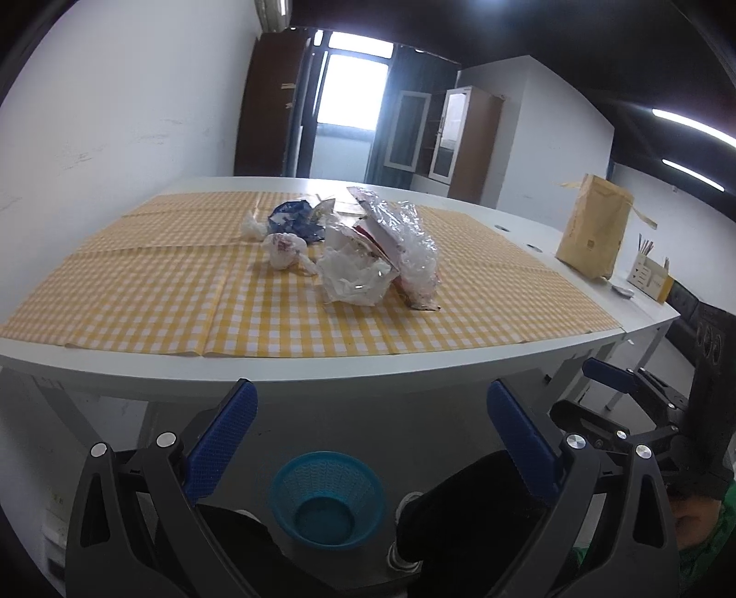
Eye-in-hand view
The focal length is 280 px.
whats closer to the camera pixel (314,373) or pixel (262,269) Answer: pixel (314,373)
distance camera pixel (475,198)
Answer in cm. No need to be exact. Leave out the unit. Answer: 278
How far from pixel (314,373) is pixel (591,345)? Answer in cm. No need to be exact. Leave out the unit. Answer: 46
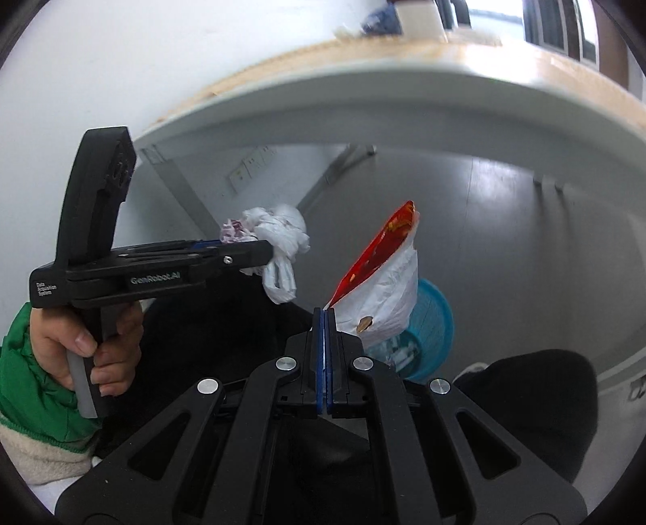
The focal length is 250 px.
whats closer to the camera pixel (405,159) or pixel (456,206) Answer: pixel (456,206)
distance camera pixel (407,464)
Answer in cm. No need to be exact. Leave out the unit. Answer: 4
How far from pixel (407,464) is pixel (407,172)? Answer in cm. No need to be exact. Leave out the unit. Answer: 151
